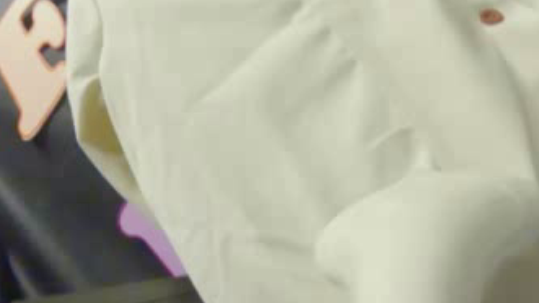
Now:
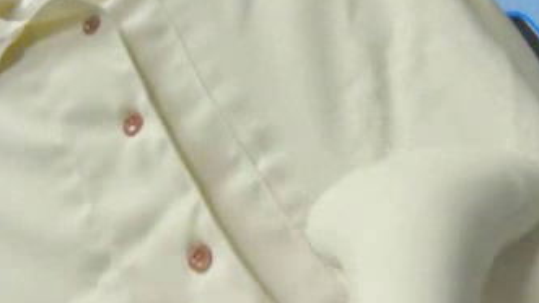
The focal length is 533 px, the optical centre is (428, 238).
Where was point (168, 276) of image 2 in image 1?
[357, 7]
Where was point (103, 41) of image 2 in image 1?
out of view
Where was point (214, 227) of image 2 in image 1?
out of view
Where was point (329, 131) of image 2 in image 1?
out of view
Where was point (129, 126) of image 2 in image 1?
out of view
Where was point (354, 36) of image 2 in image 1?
out of view
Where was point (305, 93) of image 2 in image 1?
out of view
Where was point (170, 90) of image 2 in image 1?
out of view
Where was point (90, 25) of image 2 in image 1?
out of view
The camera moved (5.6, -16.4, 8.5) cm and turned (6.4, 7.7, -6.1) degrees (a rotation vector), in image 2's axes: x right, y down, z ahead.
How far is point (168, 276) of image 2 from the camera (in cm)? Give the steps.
In image 1: (357, 7)
Lens distortion: too large to triangulate
Estimated depth ≈ 24.2 cm
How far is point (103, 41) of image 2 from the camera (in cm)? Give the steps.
In image 1: out of view, so can't triangulate
Estimated depth ≈ 27.0 cm
